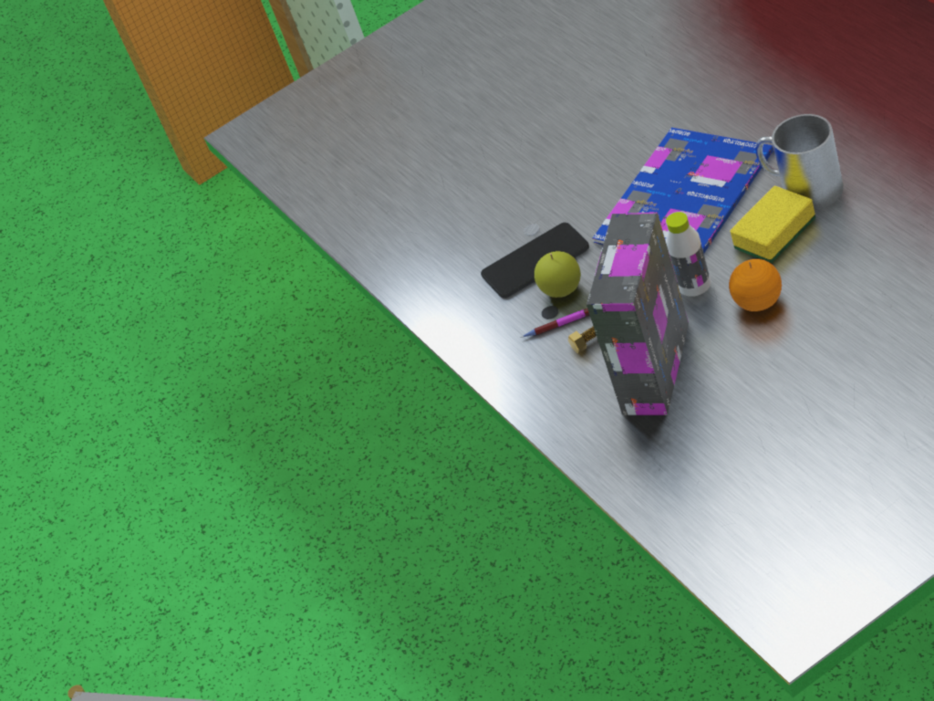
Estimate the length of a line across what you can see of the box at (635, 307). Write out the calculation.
True size ≈ 26.9 cm
Opposite edges: (610, 218), (665, 414)
Size in pixels = √((665 - 610)² + (414 - 218)²) = 204 px
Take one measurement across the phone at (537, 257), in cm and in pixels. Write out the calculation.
True size ≈ 15.3 cm
Opposite edges: (490, 286), (579, 233)
Size in pixels = √((579 - 490)² + (286 - 233)²) = 104 px
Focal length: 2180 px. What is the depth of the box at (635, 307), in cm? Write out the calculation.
Distance = focal length × true size / size in pixels = 2180 × 26.9 / 204 = 287.5 cm
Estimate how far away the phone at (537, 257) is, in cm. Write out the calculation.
Distance = focal length × true size / size in pixels = 2180 × 15.3 / 104 = 320.7 cm
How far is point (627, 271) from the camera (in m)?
2.790
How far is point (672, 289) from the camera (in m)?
2.920
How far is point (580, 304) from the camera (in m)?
3.083
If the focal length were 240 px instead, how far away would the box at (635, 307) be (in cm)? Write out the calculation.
Distance = focal length × true size / size in pixels = 240 × 26.9 / 204 = 31.6 cm
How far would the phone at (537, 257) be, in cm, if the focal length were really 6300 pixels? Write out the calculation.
Distance = focal length × true size / size in pixels = 6300 × 15.3 / 104 = 926.8 cm
